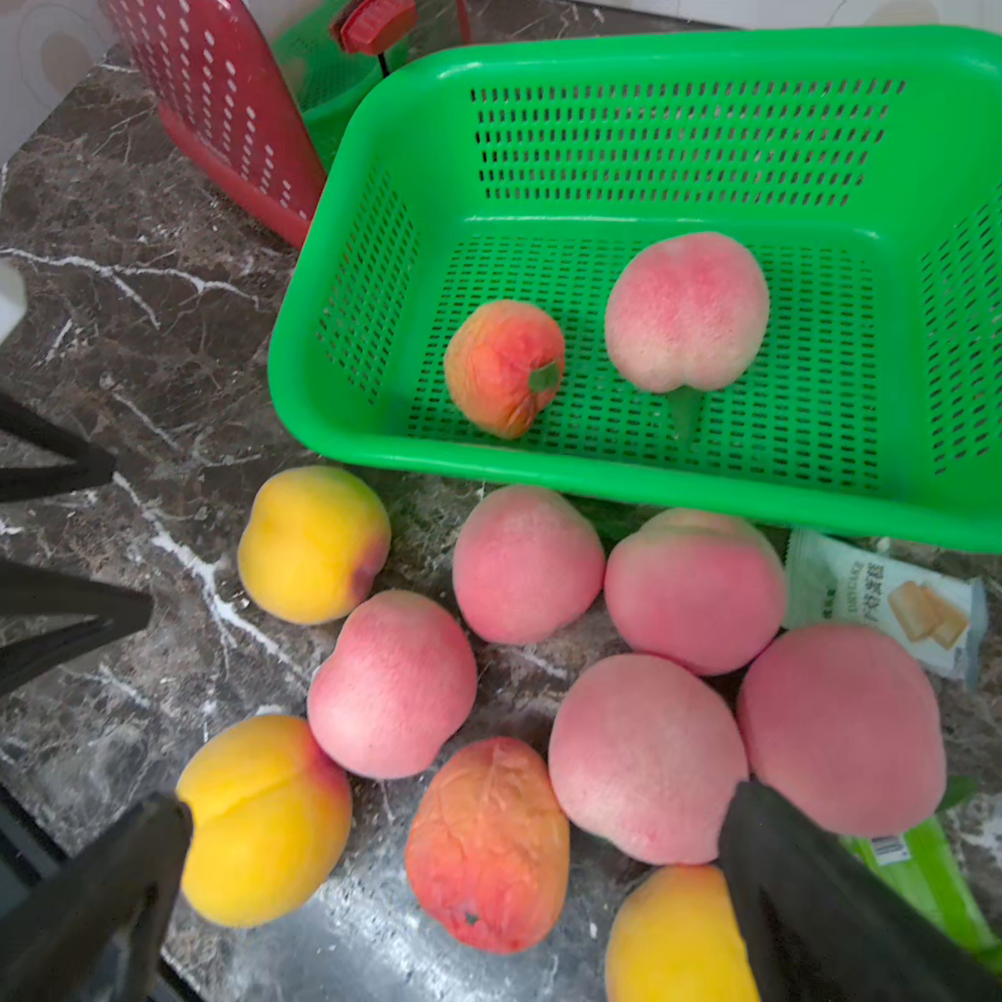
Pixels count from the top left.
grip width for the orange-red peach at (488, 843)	0.069 meters.
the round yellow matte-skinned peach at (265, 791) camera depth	0.249 meters.
